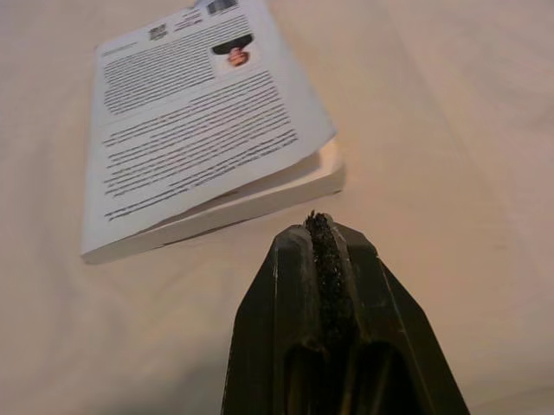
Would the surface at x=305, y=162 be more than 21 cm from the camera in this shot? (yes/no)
no
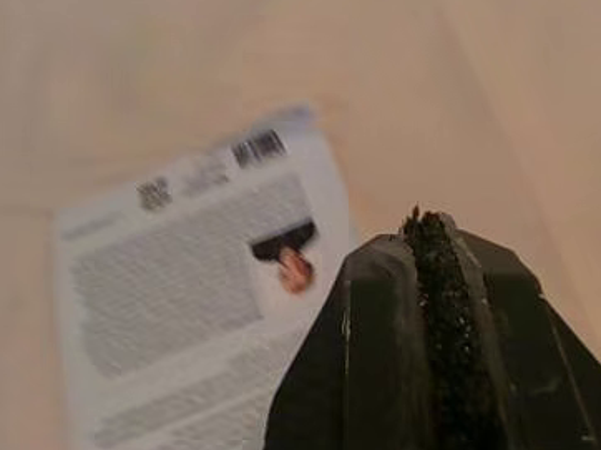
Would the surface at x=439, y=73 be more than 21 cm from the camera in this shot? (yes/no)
yes
